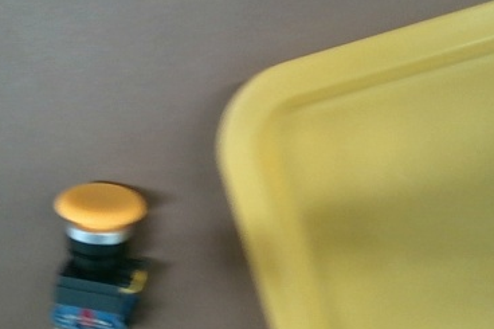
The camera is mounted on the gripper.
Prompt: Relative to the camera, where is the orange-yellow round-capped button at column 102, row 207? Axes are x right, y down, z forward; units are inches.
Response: (-2.3, 0.8, 9.4)

